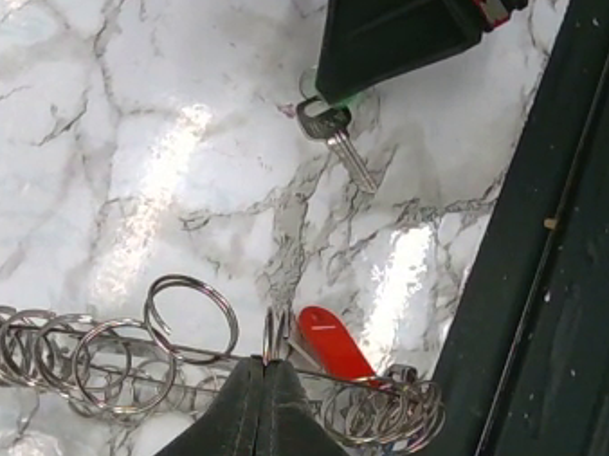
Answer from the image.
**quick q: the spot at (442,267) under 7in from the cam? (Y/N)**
N

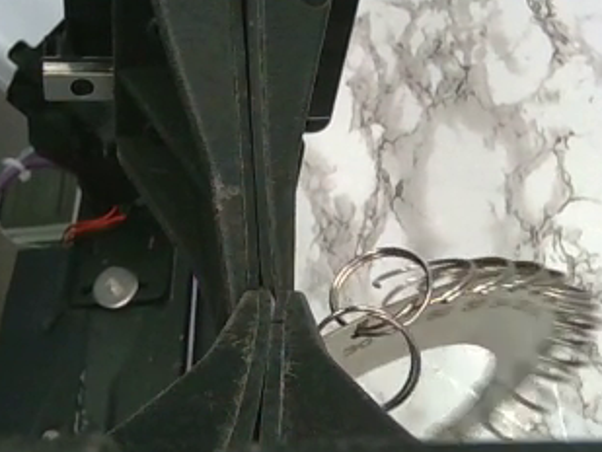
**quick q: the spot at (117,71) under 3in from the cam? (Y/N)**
N

